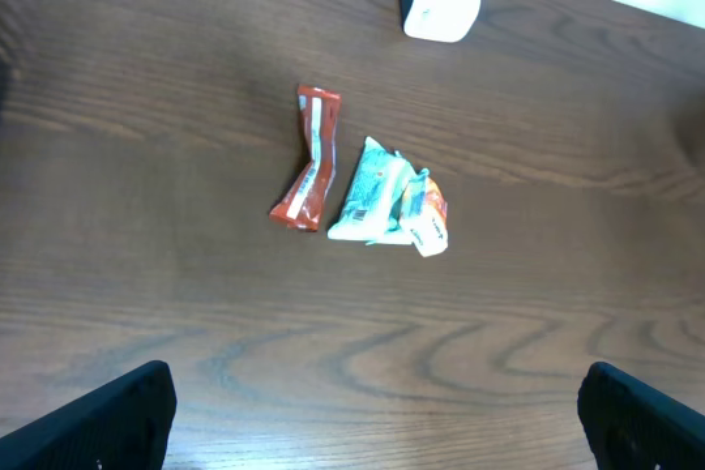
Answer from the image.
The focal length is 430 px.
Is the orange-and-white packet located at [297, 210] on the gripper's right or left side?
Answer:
left
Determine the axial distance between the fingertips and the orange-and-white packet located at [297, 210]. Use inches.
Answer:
about 12.6 inches
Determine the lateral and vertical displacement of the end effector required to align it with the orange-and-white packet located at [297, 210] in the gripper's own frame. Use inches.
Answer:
left 3.2 inches / down 3.6 inches
